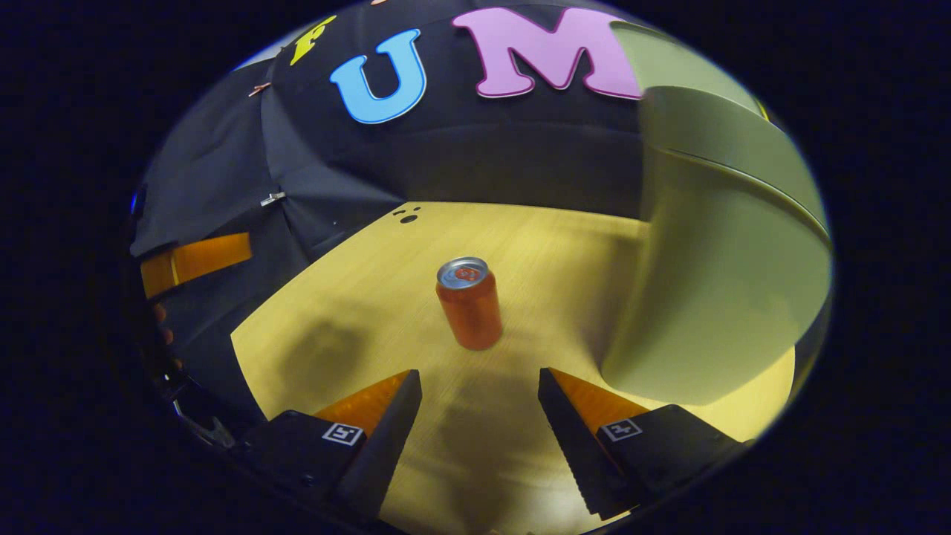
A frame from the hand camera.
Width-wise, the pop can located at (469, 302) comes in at 6 cm.
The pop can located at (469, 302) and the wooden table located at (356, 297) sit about 28 cm from each other.
